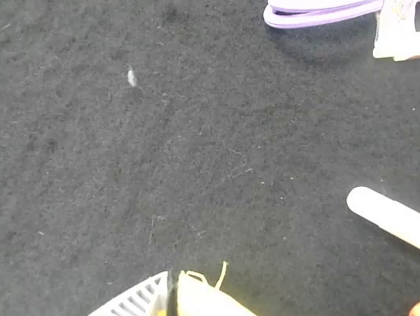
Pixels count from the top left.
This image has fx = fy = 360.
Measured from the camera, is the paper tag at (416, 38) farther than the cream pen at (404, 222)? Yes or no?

yes

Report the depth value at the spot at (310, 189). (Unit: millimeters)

172 millimeters

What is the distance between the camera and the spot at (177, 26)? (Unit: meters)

0.207 meters

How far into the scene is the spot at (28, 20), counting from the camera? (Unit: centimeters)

21.2 centimeters

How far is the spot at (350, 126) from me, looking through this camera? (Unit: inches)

7.2 inches

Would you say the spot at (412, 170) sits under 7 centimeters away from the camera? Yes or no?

no

